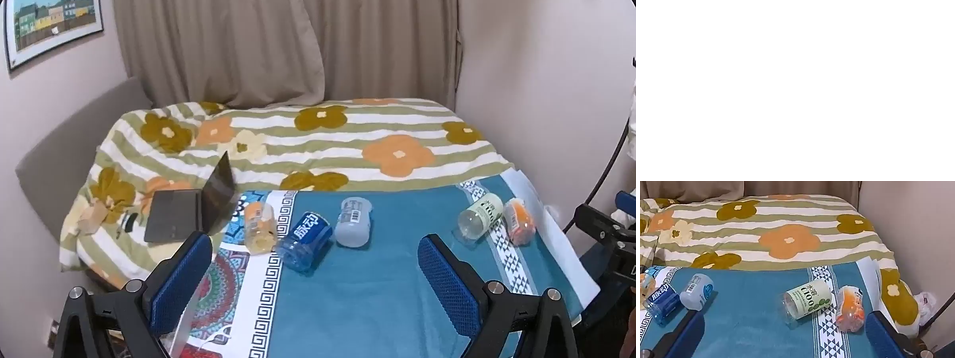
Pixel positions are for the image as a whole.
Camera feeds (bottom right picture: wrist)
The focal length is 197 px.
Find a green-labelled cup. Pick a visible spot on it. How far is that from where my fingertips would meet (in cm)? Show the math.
Where the fingertips would meet: at (784, 311), depth ≈ 12.9 cm
Green-labelled cup: at (806, 300), depth ≈ 37.8 cm
Ahead = object depth - fingertip depth = 37.8 - 12.9 = 24.9 cm
Right of the fingertips ≈ 4.5 cm
Down from the fingertips ≈ 4.8 cm
Total distance = √(ahead² + right² + down²) = √(24.9² + 4.5² + 4.8²) = 25.8 cm
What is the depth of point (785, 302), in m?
0.394
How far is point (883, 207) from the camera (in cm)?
111.6
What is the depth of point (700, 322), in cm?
10.6
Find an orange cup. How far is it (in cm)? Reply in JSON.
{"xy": [850, 308], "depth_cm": 35.3}
